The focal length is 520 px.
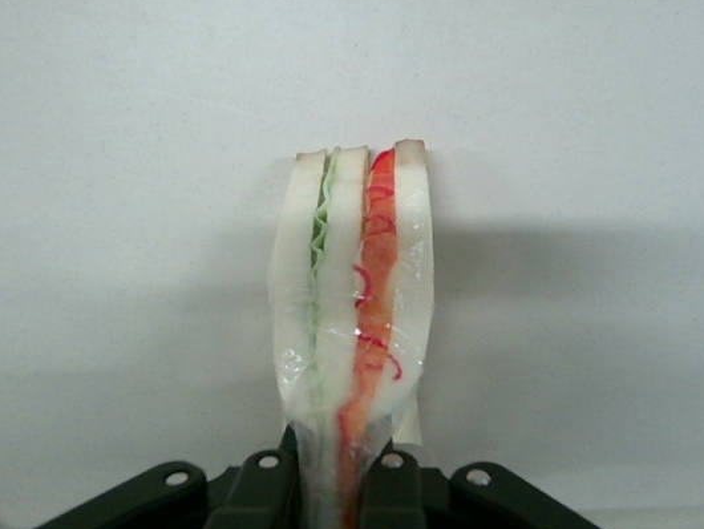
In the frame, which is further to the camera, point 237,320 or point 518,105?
point 237,320

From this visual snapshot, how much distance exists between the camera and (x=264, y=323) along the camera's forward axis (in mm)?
220

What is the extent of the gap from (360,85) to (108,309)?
13.9 centimetres

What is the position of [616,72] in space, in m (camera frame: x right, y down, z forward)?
(0.103, -0.074, 0.191)

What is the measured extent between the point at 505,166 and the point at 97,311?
17.8 cm

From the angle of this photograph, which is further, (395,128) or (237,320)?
(237,320)

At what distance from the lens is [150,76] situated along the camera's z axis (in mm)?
199

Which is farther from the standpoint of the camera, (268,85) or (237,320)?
(237,320)

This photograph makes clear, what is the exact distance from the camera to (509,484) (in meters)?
0.106

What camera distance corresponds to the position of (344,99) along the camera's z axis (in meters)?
0.198

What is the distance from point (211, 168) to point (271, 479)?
0.132 meters

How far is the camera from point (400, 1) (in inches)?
7.46

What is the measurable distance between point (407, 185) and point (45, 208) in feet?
0.479

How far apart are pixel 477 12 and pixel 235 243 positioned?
130 mm

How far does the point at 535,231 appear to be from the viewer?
0.678ft

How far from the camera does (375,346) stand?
0.455 ft

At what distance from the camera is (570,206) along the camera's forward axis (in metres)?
0.204

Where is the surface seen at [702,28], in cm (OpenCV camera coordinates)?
(13.4, -9.0, 18.6)

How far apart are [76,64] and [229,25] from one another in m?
0.060

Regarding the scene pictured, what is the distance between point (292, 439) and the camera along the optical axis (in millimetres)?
131

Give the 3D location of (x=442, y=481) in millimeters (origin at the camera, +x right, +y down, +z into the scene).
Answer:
(21, 50, 117)
